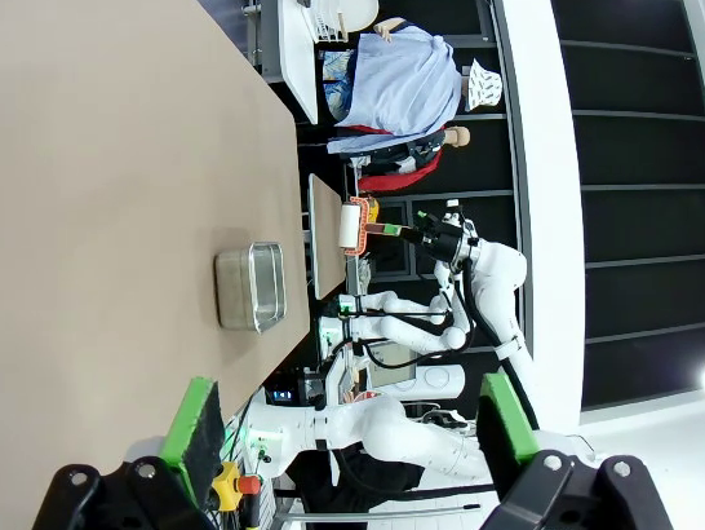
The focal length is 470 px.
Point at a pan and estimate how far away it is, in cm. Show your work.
Pixel: (249, 285)
Edge pixels: (246, 245), (253, 331)
Size in the image = sqrt((253 - 246)**2 + (331 - 245)**2) = 86 px
Physical size ~ 11.4 cm
Depth = focal length * physical size / size in the image = 470 * 11.4 / 86 = 62.3 cm
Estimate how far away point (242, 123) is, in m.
0.779
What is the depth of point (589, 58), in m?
4.174
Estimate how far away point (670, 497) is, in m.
2.908
